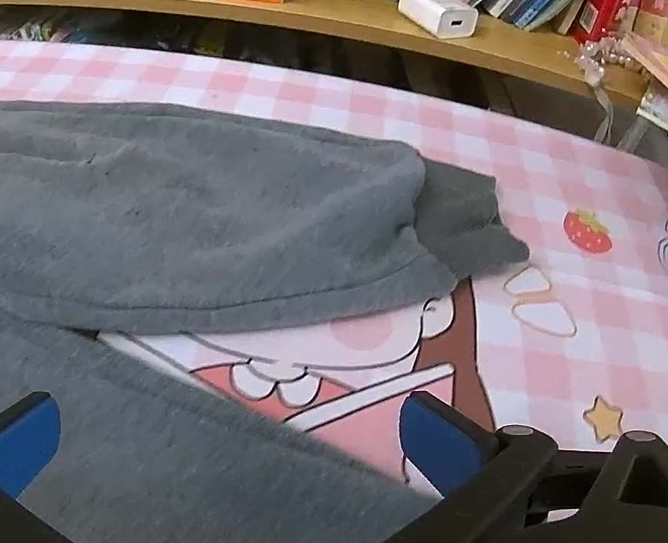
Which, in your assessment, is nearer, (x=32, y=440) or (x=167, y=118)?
(x=32, y=440)

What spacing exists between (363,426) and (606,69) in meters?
0.38

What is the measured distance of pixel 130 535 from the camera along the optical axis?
176 mm

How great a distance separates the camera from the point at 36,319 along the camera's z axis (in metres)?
0.22

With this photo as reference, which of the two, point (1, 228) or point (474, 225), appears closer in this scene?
point (1, 228)

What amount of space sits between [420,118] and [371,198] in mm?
141

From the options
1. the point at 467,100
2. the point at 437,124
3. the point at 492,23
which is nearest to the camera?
the point at 437,124

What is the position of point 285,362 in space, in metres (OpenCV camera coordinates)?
(-0.021, 0.040, 0.245)

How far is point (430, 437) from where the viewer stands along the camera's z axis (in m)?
0.12

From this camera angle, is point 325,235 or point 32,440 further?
point 325,235

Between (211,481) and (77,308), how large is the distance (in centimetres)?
9.4

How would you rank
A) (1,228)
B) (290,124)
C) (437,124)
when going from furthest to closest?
(437,124) → (290,124) → (1,228)

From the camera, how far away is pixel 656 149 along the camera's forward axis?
428 millimetres

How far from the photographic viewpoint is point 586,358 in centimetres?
27.6

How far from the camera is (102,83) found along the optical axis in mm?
372

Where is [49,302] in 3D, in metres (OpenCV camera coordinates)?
(-0.120, 0.014, 0.220)

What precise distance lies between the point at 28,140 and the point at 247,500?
23.5 cm

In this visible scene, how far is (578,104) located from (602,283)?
270 millimetres

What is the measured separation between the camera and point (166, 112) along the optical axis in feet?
1.09

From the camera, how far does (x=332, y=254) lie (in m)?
0.26

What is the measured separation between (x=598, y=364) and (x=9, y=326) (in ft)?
0.94

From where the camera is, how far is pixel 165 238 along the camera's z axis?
0.27 metres

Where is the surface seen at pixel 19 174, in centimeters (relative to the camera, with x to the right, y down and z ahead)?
(-16.5, -5.2, 26.4)
